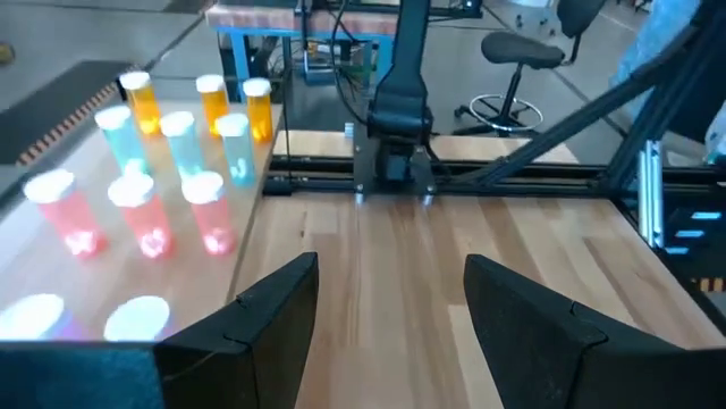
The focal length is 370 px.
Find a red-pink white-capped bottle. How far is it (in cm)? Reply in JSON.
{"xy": [132, 194], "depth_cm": 24.2}
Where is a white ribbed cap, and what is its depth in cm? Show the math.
Location: (134, 80)
Opposite edges: (119, 80), (150, 80)
Size in the image = 150 - 119 = 31 px
True size: about 3.2 cm
Depth = focal length * true size / size in the image = 370 * 3.2 / 31 = 38.2 cm
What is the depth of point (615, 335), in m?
0.061
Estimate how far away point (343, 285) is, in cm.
44.8
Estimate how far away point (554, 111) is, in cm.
267.3
